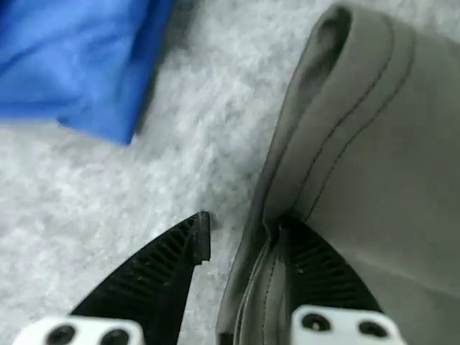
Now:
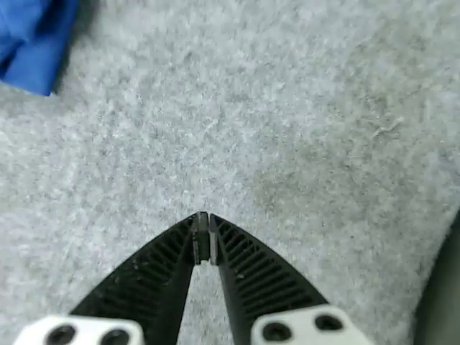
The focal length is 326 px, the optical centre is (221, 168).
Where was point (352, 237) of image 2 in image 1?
out of view
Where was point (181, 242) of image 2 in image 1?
on the gripper
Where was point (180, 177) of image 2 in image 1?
hidden
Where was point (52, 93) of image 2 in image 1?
[134, 135]
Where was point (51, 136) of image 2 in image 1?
[132, 190]
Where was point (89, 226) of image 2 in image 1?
hidden
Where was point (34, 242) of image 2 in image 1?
hidden
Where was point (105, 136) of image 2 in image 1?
[203, 190]
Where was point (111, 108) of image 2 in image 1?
[211, 154]
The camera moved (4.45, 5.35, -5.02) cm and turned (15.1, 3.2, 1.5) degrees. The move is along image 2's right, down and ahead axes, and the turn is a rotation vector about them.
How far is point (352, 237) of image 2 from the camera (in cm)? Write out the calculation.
Match in image 1: out of view, so can't triangulate
Depth by eye ≈ 17.7 cm
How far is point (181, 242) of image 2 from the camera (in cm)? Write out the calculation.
Match in image 1: it moves with the camera, so can't triangulate
Depth by eye ≈ 11.2 cm
